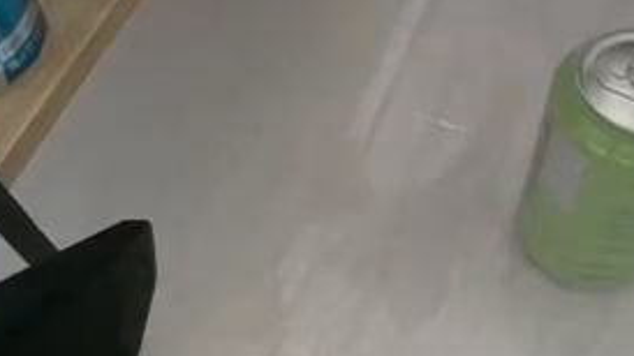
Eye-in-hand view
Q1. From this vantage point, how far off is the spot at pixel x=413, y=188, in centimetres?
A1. Roughly 38.2 cm.

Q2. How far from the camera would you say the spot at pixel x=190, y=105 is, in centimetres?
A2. Roughly 42.1 cm.

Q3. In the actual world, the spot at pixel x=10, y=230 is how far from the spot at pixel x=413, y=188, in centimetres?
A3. Roughly 20.2 cm.

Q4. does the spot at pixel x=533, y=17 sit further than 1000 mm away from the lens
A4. No.

